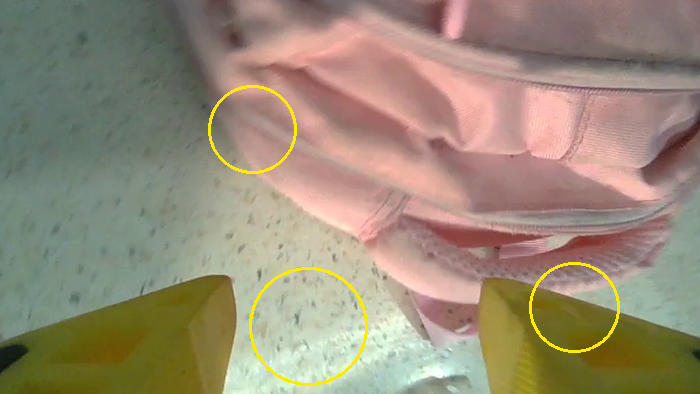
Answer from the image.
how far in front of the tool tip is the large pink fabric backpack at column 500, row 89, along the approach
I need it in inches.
2.4 inches
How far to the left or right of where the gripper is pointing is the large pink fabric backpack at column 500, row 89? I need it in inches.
Right 1.7 inches
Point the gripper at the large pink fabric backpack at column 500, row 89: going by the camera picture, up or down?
Up
